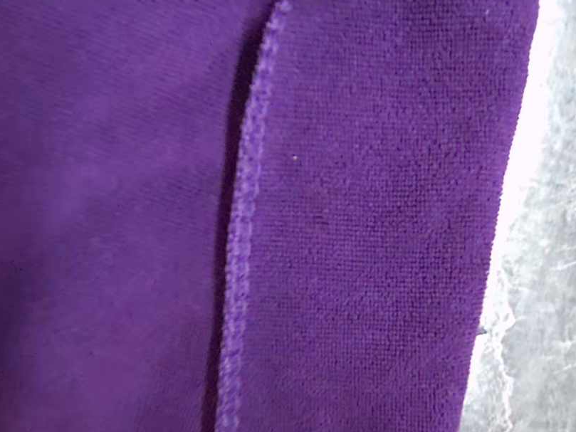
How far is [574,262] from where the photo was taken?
0.133 metres

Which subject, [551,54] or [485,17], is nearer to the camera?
[485,17]

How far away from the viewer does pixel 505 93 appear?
0.117m

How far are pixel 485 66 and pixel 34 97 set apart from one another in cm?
10.7

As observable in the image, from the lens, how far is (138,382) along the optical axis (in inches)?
4.96

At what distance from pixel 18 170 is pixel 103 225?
2.2cm

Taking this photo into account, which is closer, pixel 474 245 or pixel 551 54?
pixel 474 245

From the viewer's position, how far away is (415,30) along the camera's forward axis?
0.117 m

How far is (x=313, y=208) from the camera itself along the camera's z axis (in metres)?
0.118

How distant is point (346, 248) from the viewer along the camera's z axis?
0.385 feet

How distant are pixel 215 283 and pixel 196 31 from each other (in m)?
0.057

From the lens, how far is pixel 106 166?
0.124m

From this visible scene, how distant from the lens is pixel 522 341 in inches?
5.19

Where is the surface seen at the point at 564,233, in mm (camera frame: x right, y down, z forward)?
(81, 5, 134)

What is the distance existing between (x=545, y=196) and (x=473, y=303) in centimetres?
4.2

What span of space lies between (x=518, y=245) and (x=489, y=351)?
0.099ft

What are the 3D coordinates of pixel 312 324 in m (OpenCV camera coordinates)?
(0.006, 0.026, 0.119)

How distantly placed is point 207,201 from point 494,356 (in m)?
0.091

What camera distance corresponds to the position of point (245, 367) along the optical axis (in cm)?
12.2

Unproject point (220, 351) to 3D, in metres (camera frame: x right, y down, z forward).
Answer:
(-0.018, 0.034, 0.126)
